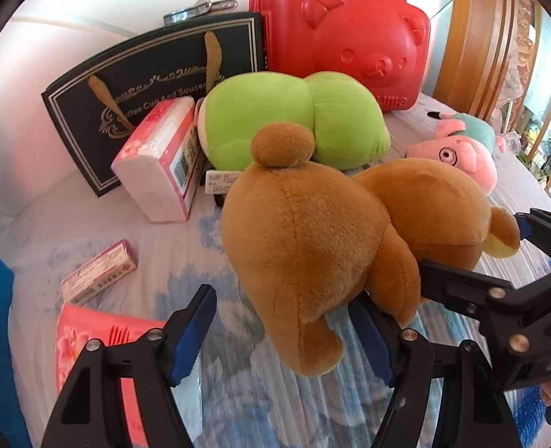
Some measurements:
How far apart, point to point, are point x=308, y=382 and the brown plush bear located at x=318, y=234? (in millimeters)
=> 114
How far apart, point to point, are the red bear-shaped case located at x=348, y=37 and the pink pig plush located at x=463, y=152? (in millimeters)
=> 192
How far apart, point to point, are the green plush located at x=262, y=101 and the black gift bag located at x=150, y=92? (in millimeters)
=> 136
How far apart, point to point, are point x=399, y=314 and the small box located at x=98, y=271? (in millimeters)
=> 236
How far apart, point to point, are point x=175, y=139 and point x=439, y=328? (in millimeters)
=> 276
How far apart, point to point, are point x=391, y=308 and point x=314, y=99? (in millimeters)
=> 182
